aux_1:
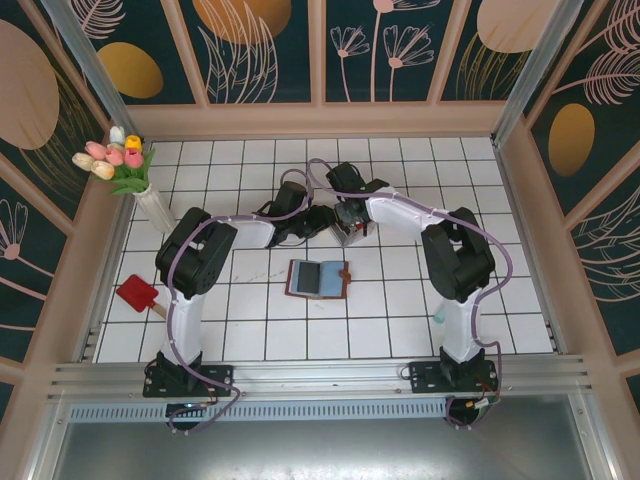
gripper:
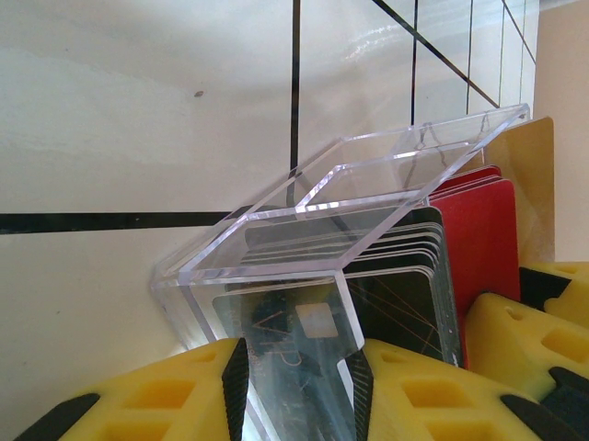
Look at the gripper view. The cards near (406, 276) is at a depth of 3.1 inches.
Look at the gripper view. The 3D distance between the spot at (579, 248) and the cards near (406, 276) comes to 22.3 inches.
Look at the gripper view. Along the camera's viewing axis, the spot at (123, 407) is 2.4 inches out.
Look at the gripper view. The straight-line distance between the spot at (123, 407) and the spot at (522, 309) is 4.1 inches.
